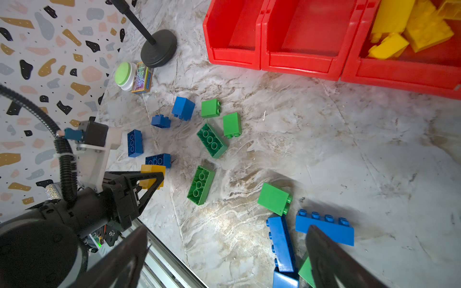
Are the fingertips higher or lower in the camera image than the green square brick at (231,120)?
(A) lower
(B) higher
A
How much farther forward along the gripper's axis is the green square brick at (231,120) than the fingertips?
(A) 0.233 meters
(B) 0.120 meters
A
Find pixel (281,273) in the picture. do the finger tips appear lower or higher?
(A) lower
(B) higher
B
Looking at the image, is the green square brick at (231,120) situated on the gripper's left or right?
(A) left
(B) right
B
